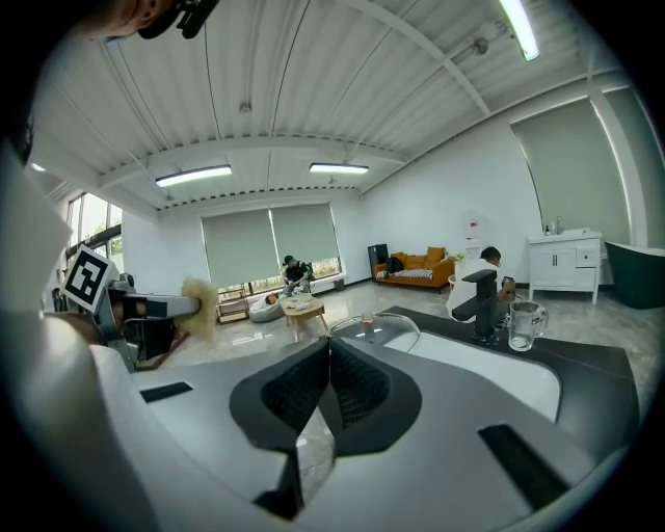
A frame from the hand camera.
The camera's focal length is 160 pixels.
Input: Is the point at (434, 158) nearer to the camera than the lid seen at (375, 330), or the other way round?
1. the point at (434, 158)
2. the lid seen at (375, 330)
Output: 2
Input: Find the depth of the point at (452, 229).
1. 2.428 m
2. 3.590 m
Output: 1
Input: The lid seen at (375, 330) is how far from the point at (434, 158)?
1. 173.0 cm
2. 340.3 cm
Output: 2
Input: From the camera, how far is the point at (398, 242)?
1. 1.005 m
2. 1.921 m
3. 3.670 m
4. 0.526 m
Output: 3
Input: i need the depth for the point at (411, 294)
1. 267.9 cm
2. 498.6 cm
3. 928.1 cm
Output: 1
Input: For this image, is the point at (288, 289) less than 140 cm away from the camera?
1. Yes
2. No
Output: 2
